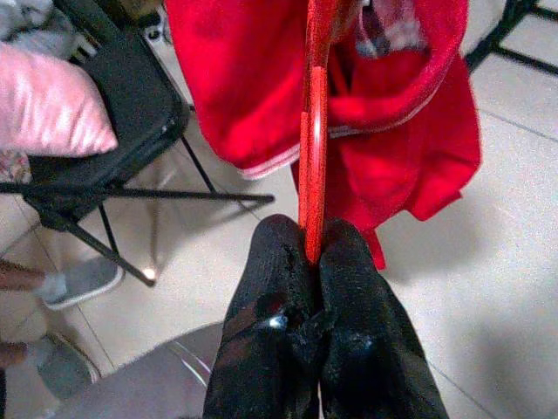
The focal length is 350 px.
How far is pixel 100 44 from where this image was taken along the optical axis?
1027mm

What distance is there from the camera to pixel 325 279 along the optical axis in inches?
2.68

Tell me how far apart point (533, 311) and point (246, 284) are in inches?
30.46

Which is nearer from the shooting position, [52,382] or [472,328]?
[472,328]

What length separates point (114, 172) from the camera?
2.212ft

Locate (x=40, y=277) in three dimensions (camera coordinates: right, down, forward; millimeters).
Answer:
(-727, 218, 1070)

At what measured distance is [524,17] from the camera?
855mm

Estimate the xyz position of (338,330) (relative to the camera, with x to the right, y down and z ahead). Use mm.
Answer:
(10, 21, 59)

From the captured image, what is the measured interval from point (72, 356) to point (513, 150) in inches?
48.70

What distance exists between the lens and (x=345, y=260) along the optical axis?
7.0 centimetres

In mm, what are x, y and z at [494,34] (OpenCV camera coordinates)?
(519, -410, 839)

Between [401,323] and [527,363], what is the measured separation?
0.751 meters

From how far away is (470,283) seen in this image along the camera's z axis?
27.76 inches

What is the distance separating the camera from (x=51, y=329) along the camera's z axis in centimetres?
106.9

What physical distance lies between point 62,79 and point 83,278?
2.050ft

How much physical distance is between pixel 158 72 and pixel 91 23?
42.3 centimetres

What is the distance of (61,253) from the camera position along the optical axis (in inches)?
46.01

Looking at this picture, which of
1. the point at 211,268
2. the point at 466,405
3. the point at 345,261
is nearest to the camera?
the point at 345,261

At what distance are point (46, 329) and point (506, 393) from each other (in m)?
1.204

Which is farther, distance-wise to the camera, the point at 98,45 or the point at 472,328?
the point at 98,45

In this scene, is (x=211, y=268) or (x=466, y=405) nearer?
(x=466, y=405)

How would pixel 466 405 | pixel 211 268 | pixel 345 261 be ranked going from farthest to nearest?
pixel 211 268 → pixel 466 405 → pixel 345 261

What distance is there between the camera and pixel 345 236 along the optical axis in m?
0.079
